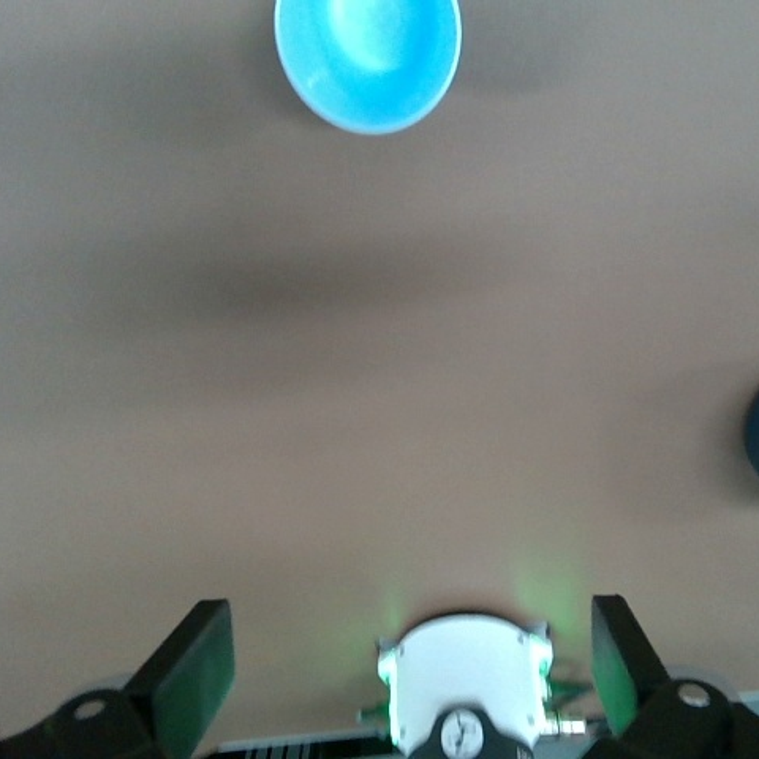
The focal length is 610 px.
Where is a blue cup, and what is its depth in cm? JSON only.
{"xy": [367, 62], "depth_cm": 32.4}
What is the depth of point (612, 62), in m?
0.330
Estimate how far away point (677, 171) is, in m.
0.366
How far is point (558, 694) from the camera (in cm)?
67.4
